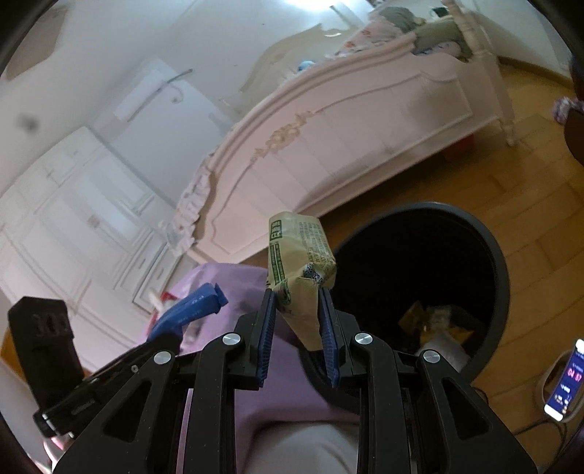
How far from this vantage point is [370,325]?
421mm

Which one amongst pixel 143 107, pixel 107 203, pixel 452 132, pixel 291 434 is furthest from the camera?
pixel 143 107

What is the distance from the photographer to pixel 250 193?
104.6cm

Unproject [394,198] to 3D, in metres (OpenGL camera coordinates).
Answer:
(0.486, 0.213, -0.999)

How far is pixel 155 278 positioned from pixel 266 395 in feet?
7.962

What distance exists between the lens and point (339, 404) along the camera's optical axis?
0.190 metres

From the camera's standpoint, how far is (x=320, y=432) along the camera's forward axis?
0.175 meters

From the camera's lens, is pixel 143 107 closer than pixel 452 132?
No

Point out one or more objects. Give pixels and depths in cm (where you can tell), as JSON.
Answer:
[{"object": "trash bin", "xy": [500, 263]}, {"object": "beige packet", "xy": [299, 263], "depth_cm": 15.3}]

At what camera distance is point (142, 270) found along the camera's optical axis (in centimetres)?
203.3

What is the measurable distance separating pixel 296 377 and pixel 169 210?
288.8 cm

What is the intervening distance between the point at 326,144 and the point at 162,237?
2.301m

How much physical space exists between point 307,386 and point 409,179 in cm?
107.0

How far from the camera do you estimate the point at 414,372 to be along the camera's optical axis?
0.211ft

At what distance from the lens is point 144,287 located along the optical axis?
6.430 ft

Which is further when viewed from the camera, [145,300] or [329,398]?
[145,300]

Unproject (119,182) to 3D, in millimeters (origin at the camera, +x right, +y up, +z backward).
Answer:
(-2135, 746, -2102)

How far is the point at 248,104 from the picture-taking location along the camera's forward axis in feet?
8.354
